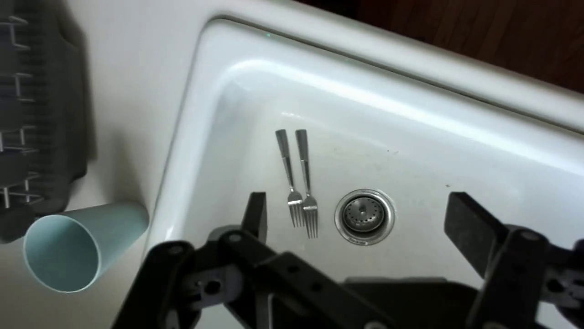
Of the drain and the light blue cup, the one sitting further away is the drain.
The real width of the drain is roughly 115 mm.
Measured from the camera, the dark rack is 439 mm away.
